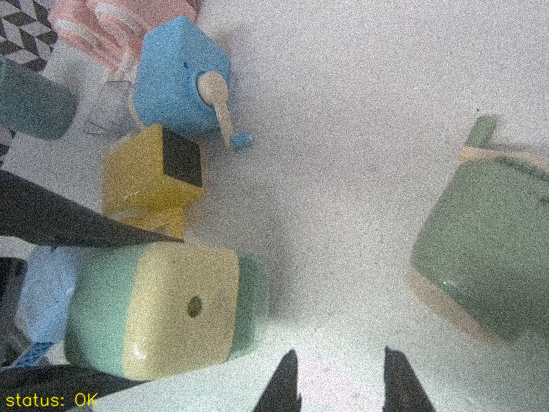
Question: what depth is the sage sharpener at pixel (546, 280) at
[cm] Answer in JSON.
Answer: {"value_cm": 9.6}

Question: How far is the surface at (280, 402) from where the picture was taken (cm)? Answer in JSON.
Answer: {"value_cm": 7.3}

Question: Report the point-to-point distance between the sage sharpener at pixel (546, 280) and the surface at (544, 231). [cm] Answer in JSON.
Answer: {"value_cm": 1.7}

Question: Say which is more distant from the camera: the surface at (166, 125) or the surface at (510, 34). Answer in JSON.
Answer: {"value": "surface at (166, 125)"}

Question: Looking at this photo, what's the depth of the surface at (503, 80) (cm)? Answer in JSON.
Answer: {"value_cm": 16.3}

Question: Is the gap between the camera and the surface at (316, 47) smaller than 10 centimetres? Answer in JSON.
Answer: {"value": false}

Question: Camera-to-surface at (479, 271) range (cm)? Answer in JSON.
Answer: {"value_cm": 10.7}

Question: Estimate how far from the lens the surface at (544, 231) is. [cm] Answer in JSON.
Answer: {"value_cm": 9.9}

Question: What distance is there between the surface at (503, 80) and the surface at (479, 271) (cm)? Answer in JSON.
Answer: {"value_cm": 12.7}

